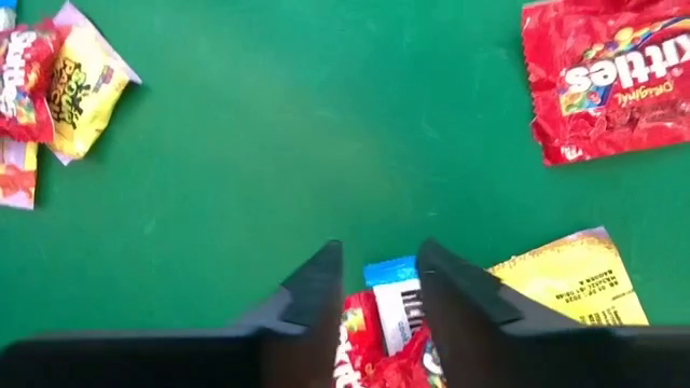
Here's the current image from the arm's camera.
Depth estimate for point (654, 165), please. 0.152 m
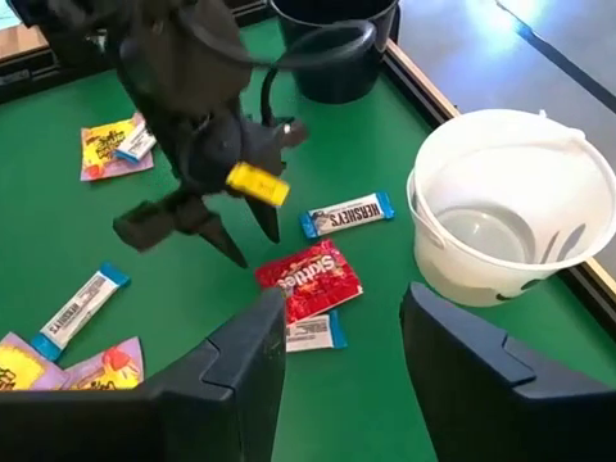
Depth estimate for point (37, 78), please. 0.554 m
